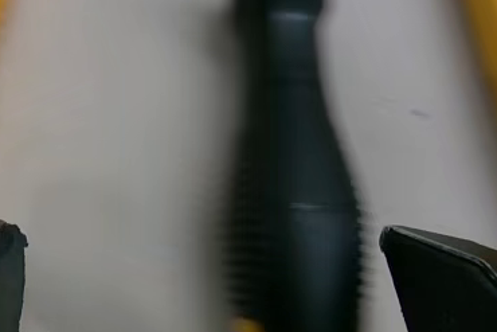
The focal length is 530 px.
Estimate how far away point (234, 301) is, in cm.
10.3
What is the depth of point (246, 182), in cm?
10.4
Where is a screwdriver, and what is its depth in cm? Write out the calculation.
Location: (293, 215)
Edges: (237, 155), (344, 155)
Span in pixels = 344 - 237 = 107 px
True span ≈ 2.1 cm
Distance from the camera = focal length × true span / span in pixels = 530 × 2.1 / 107 = 10.4 cm
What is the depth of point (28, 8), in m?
0.125
